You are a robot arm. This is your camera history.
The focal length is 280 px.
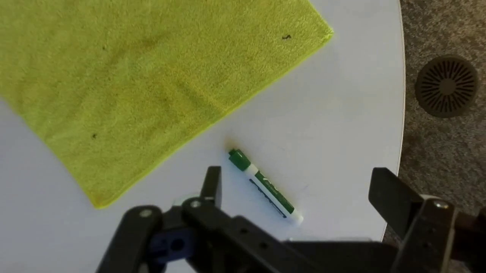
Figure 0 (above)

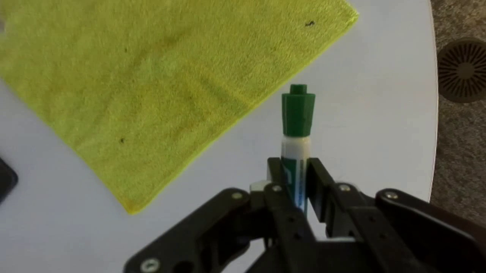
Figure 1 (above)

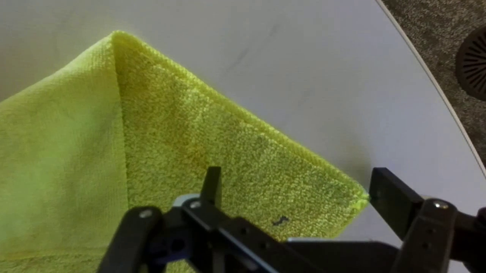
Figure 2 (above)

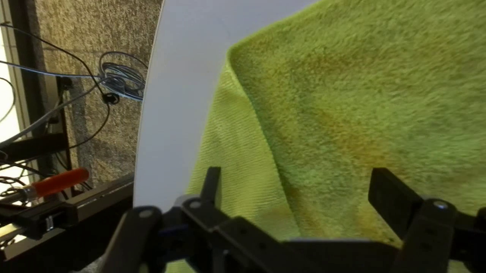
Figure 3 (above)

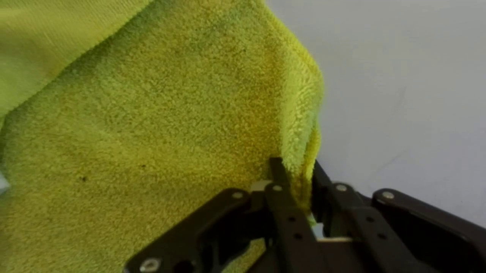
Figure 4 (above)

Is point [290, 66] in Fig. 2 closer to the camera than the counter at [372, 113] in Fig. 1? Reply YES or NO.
YES
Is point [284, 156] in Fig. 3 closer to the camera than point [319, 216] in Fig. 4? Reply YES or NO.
NO
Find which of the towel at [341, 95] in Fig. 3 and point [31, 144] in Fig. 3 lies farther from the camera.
Point [31, 144] in Fig. 3
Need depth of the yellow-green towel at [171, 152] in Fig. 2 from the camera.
17.0 centimetres
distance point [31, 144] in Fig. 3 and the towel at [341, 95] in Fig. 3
142.6 centimetres
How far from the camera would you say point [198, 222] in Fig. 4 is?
10.2 centimetres
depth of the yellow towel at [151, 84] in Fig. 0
34.3 centimetres
